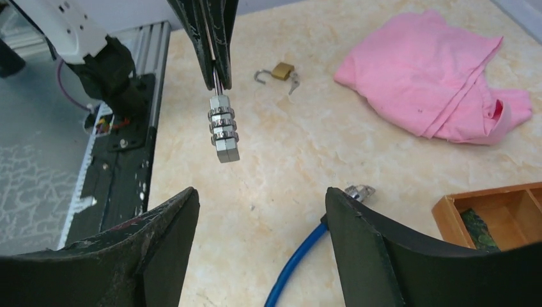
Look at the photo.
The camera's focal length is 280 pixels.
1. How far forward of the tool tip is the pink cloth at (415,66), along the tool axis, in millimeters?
~320 millimeters
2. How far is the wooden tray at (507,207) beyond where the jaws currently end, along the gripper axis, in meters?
~0.088 meters
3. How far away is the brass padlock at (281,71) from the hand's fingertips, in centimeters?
~42.5 centimeters
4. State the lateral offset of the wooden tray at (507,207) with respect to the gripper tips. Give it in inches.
right: 11.6 inches
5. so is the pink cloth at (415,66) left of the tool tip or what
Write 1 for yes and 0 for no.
0
